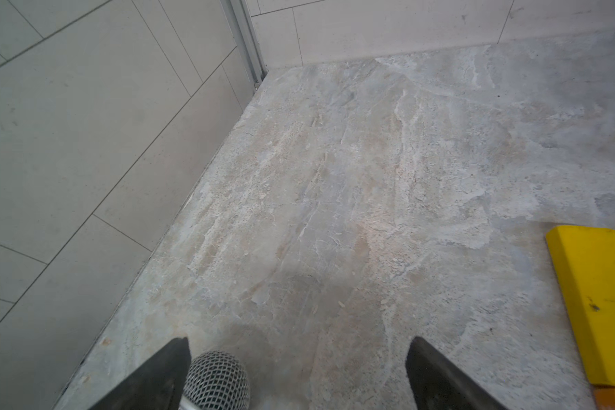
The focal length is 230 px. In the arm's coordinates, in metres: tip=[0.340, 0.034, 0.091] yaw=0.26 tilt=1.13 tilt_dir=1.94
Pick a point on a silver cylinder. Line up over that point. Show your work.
Silver cylinder: pixel (215, 380)
Spot straight below the gripper: (325, 368)
Error right in the picture ≈ -0.062 m
Error up in the picture ≈ -0.007 m
Picture right, in the arm's axes = (cos(yaw), sin(yaw)) = (cos(0.26), sin(0.26)) = (0.966, 0.257)
Picture up, in the arm's axes = (-sin(yaw), cos(yaw)) = (-0.257, 0.966)
Move = error right × picture right + error up × picture up = -0.062 × (0.966, 0.257) + (-0.007) × (-0.257, 0.966) = (-0.058, -0.023) m
Goal = tip + move = (0.340, 0.034) + (-0.058, -0.023) = (0.282, 0.011) m
Distance to move = √((-0.058)² + (-0.023)²) = 0.062 m
Lined up to begin with (within 0.02 m)? 0.062 ≥ 0.02, so no
